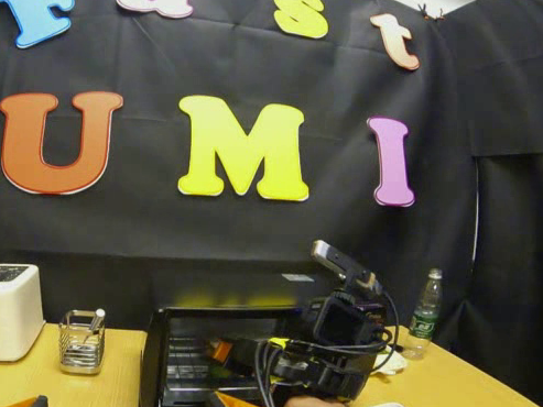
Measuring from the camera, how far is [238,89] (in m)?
0.856

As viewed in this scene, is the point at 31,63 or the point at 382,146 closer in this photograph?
the point at 31,63

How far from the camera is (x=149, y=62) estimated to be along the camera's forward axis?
774 mm

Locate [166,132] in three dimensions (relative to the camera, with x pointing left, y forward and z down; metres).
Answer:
(0.229, 0.771, -0.189)

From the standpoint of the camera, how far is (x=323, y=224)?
2.897 ft

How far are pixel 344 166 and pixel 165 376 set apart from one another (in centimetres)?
72.6

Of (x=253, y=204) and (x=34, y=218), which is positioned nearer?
(x=34, y=218)

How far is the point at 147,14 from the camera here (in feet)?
2.553

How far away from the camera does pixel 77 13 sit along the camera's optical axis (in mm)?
709

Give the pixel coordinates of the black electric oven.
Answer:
[195,348]

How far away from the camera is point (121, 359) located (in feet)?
1.620

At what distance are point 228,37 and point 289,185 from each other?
0.472 meters

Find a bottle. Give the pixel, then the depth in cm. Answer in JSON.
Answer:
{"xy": [425, 316], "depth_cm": 63.8}

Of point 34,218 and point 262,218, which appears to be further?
point 262,218

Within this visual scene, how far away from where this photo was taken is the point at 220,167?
81.3 cm

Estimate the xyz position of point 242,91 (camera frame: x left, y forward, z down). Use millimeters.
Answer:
(52, 859, -320)

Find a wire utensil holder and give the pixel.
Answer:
(82, 342)

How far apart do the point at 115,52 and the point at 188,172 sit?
0.396 metres

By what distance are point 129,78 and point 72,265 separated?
1.722 feet

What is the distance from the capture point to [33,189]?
0.643 metres
